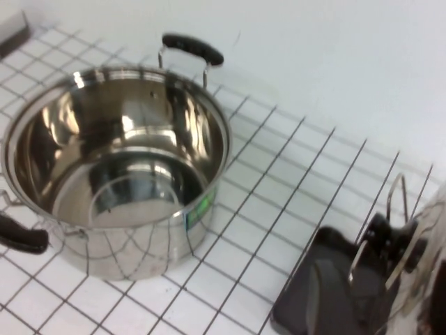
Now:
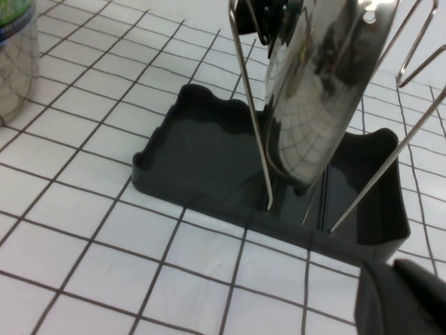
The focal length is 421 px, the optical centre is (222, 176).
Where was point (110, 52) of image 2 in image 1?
[268, 174]
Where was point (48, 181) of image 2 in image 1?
[215, 311]
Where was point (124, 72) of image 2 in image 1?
[276, 198]
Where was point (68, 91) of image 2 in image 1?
[234, 220]
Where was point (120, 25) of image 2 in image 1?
[278, 139]
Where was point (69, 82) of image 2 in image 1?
[235, 209]
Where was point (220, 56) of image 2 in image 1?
[360, 176]
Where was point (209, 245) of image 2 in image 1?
out of view
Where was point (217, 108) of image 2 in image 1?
[346, 247]
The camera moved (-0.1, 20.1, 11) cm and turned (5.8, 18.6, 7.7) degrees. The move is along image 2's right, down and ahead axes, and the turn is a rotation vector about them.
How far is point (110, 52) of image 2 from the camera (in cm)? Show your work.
In image 1: (268, 174)
Lens distortion: small
With the camera's turn undone = (268, 174) rotated by (-5.8, -18.6, -7.7) degrees = (132, 220)
Parallax in y = 220 − 52 = 168 px
Pixels from centre = 220 − 176 = 44 px
Depth = (focal length × move down − pixels from centre × move ahead) / parallax = (421 × 20.1 − 44 × 11) / 168 = (8462.1 − 484) / 168 = 7978.1 / 168 = 47.5 cm
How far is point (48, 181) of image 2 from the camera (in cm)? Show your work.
In image 1: (215, 311)
Lens distortion: small
With the camera's turn undone = (215, 311) rotated by (-5.8, -18.6, -7.7) degrees = (93, 378)
Parallax in y = 378 − 181 = 197 px
Pixels from centre = 378 − 176 = 202 px
Depth = (focal length × move down − pixels from centre × move ahead) / parallax = (421 × 20.1 − 202 × 11) / 197 = (8462.1 − 2222) / 197 = 6240.1 / 197 = 31.7 cm
